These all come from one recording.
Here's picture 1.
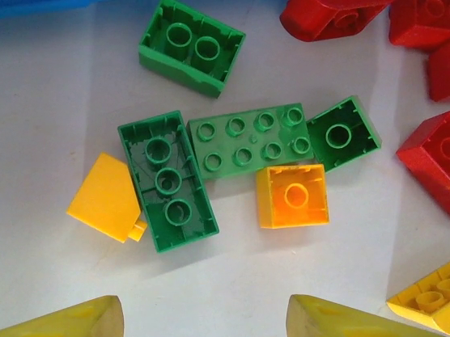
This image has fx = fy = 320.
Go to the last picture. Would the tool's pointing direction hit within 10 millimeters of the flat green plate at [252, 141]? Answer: no
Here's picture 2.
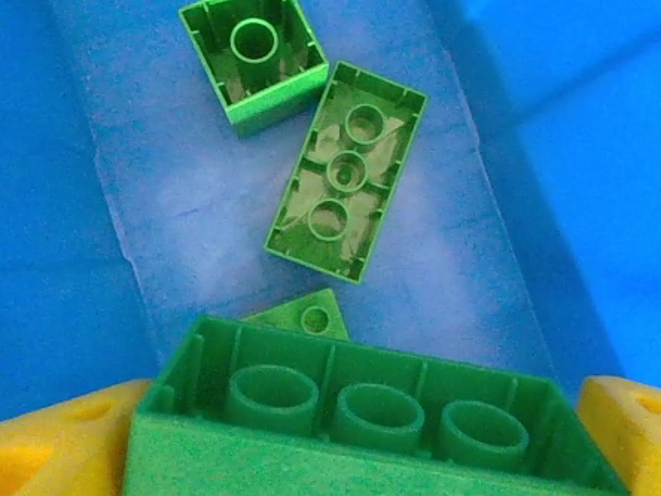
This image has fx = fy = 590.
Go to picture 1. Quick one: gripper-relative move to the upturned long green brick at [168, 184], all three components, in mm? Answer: left: 17 millimeters, up: 7 millimeters and forward: 75 millimeters
